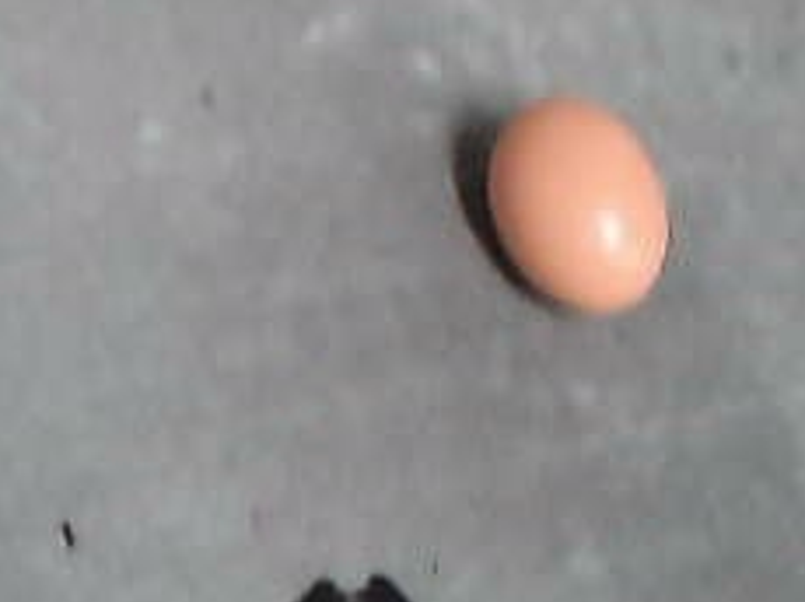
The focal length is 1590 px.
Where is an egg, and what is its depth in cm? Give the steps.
Location: (575, 187)
Edge pixels: (577, 99), (577, 309)
Size in the image = 309 − 99 = 210 px
Physical size ≈ 5.8 cm
Depth = focal length × physical size / size in the image = 1590 × 5.8 / 210 = 43.9 cm
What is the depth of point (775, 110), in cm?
51.3
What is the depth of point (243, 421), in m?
0.365
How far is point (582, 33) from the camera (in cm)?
48.5
